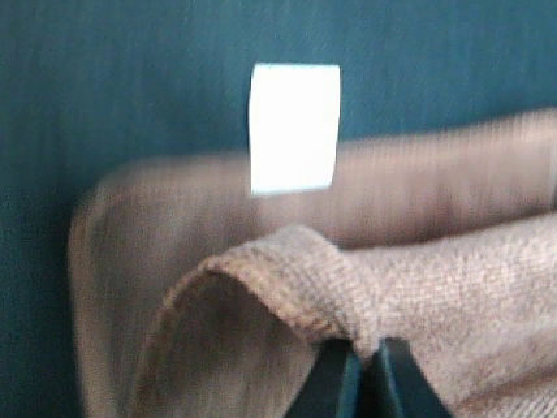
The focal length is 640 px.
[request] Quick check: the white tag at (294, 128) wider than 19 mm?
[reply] yes
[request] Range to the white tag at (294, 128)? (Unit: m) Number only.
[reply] 0.209
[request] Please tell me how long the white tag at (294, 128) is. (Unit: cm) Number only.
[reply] 4.3
